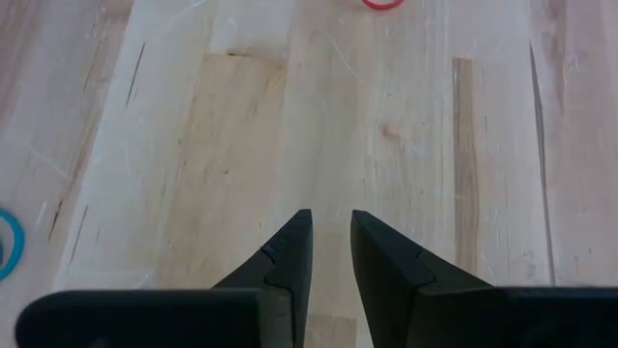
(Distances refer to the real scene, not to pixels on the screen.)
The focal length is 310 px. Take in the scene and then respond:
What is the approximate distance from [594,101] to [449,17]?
0.09 metres

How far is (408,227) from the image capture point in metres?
0.15

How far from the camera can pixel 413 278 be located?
0.06m

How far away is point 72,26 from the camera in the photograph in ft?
0.55

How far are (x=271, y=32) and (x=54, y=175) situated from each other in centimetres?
12.9

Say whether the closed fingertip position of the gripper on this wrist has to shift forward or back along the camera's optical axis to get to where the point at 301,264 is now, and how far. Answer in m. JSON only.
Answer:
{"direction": "back", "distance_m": 0.040}

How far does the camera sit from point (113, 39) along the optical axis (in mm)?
167

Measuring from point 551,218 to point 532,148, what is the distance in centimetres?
3.5

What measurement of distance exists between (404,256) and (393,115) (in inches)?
4.03

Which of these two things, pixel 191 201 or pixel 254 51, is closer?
pixel 191 201

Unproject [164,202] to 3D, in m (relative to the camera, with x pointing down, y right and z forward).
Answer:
(0.014, -0.067, 0.146)

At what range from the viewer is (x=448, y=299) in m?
0.05

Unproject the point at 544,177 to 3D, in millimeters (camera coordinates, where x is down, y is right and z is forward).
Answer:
(2, 117, 154)

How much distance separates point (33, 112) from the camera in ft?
0.51

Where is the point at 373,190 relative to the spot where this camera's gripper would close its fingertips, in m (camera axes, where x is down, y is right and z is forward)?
(-0.010, 0.021, 0.041)

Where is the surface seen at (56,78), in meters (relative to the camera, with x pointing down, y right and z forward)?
(-0.048, -0.129, 0.160)

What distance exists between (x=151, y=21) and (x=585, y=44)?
24.0cm

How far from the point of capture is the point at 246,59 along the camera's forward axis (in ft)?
0.54

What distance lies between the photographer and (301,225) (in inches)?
3.53

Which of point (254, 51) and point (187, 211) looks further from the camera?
point (254, 51)

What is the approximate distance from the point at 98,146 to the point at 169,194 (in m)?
0.04

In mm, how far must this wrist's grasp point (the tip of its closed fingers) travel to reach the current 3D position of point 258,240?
49

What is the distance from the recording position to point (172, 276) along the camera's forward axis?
0.14m

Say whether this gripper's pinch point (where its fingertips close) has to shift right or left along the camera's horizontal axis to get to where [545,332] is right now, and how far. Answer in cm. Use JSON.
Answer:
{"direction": "right", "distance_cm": 1.7}
